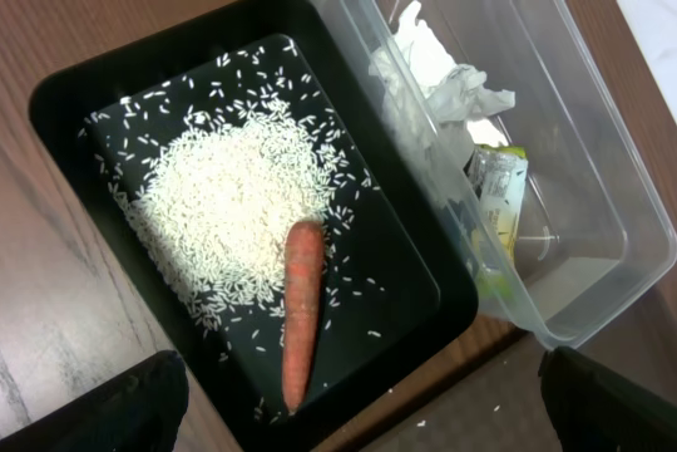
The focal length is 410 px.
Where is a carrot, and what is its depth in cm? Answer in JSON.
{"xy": [304, 256], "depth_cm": 27.3}
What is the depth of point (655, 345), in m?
0.39
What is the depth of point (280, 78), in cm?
30.5
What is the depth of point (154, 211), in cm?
27.3
